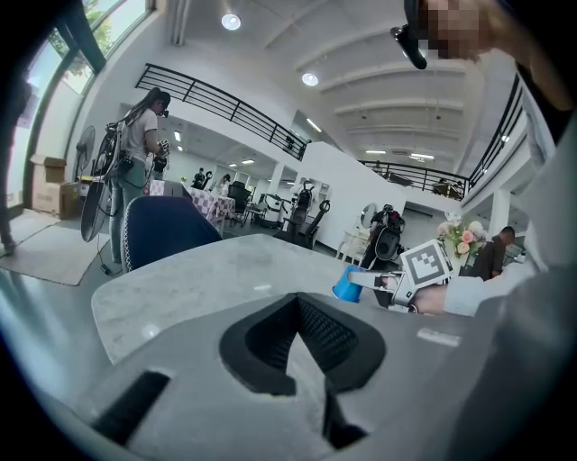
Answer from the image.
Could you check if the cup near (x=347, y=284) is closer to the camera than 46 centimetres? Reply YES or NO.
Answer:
YES
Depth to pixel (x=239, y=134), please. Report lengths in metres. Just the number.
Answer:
3.51
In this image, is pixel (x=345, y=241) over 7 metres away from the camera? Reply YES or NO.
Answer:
NO
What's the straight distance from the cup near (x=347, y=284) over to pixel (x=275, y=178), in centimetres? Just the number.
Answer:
501
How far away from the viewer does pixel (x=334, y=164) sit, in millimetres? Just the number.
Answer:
4089
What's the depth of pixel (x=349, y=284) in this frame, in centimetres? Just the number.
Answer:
28
